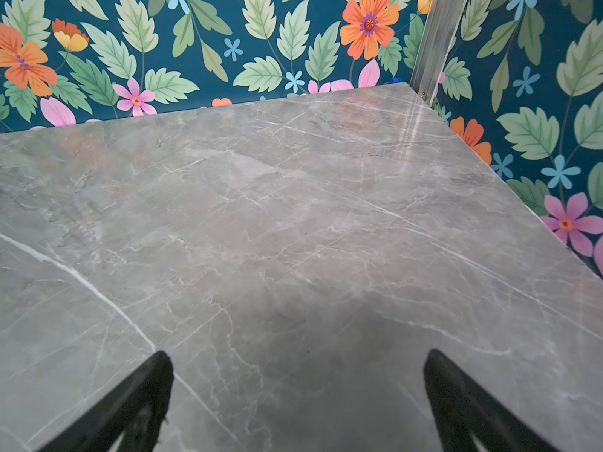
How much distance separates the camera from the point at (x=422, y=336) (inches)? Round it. 7 in from the camera.
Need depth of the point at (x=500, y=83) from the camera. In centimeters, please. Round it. Roughly 32 cm from the viewpoint.
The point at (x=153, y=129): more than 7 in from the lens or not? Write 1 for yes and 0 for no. 1
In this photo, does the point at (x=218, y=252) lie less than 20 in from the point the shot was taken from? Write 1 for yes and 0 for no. 1
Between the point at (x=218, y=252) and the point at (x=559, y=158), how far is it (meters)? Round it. That's roughly 0.35 m.
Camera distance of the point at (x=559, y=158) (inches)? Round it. I'd estimate 11 in.
